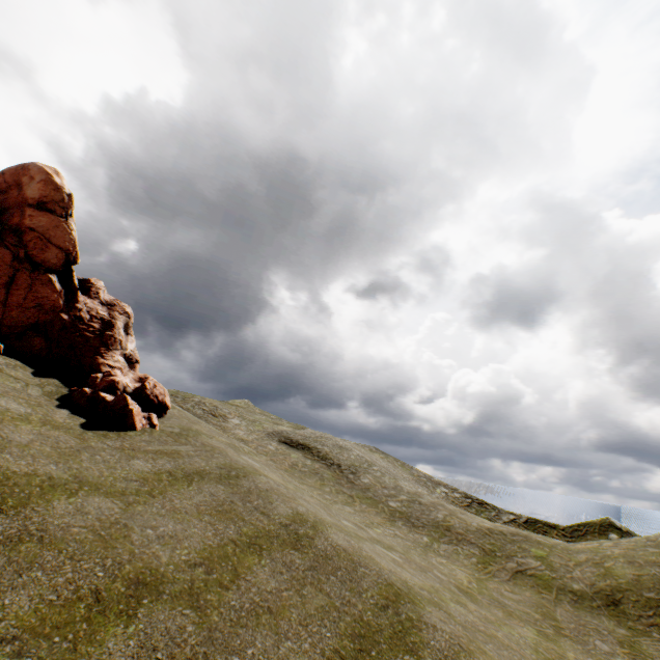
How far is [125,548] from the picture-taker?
6.47 meters

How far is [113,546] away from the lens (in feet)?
21.0

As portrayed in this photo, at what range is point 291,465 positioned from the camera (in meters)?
28.8

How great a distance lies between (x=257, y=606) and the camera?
253 inches

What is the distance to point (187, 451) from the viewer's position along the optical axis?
451 inches

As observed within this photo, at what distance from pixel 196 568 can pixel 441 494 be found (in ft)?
146

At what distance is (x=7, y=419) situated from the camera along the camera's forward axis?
28.3ft

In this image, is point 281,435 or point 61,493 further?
point 281,435

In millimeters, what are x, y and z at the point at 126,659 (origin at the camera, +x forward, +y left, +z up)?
(4746, 2922, -4732)

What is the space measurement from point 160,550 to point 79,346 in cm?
1128

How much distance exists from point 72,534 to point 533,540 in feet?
90.0

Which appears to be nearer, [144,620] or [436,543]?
[144,620]

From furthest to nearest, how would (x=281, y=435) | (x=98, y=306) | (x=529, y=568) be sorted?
(x=281, y=435), (x=529, y=568), (x=98, y=306)

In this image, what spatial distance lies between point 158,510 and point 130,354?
10.7 metres

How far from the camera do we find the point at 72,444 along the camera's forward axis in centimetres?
909

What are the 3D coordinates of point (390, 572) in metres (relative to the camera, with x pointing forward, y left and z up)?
(9.41, -1.72, -6.90)

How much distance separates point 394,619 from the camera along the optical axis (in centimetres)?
728

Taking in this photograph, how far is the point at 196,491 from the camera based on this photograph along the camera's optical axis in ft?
31.0

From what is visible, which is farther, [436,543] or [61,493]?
[436,543]

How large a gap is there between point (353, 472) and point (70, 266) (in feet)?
84.8

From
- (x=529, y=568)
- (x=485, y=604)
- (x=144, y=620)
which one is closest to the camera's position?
(x=144, y=620)

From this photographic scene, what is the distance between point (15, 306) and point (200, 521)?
38.5 ft

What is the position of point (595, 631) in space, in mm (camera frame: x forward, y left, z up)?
(14782, -11825, -13482)
